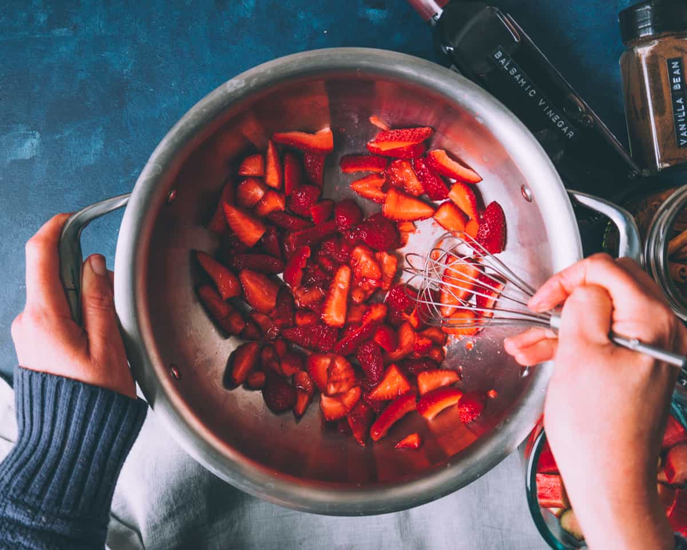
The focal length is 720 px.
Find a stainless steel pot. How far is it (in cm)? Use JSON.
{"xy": [202, 353], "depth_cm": 45.7}
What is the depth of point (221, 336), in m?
0.478
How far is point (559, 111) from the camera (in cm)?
46.0
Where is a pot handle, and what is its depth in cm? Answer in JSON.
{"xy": [74, 248], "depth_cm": 40.5}
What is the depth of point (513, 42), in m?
0.452
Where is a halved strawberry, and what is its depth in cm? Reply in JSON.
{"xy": [337, 298], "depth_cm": 48.6}
